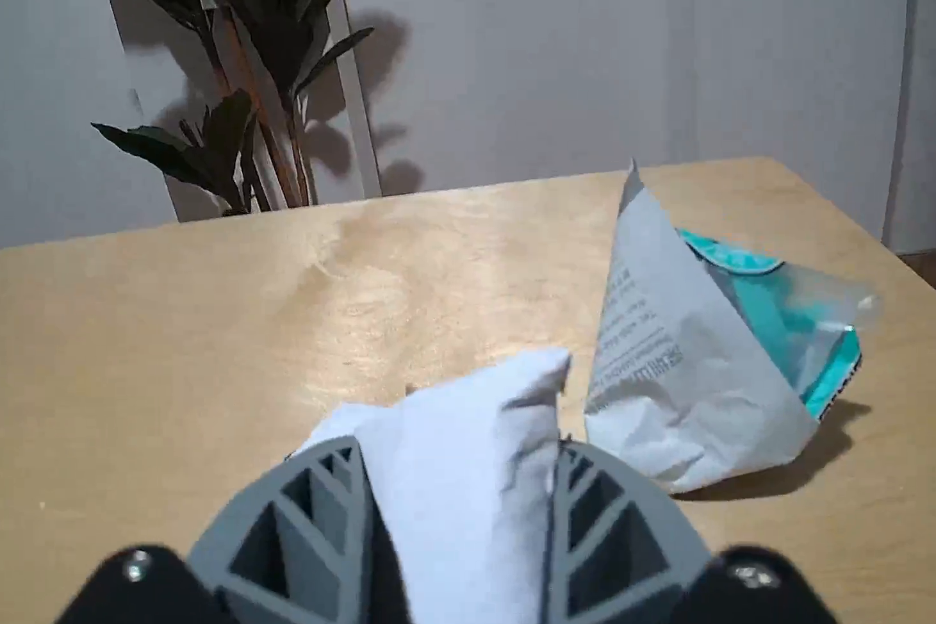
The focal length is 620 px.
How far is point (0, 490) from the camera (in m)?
0.244
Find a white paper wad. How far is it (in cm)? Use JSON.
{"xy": [689, 400], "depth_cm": 19.1}
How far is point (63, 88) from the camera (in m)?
1.580
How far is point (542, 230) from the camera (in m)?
0.397
